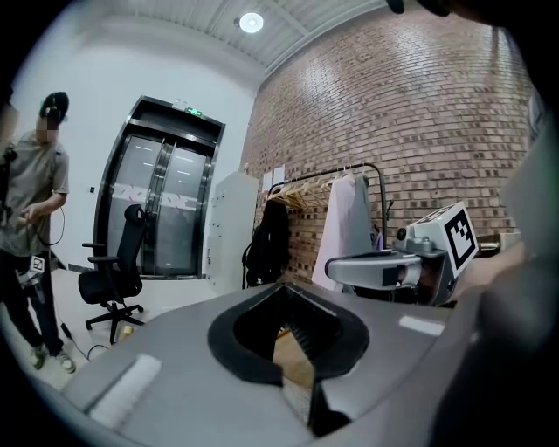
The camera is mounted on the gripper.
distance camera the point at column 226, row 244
Roughly 5.2 feet
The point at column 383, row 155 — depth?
Roughly 2.5 feet
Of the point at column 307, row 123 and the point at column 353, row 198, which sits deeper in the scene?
The point at column 307, row 123
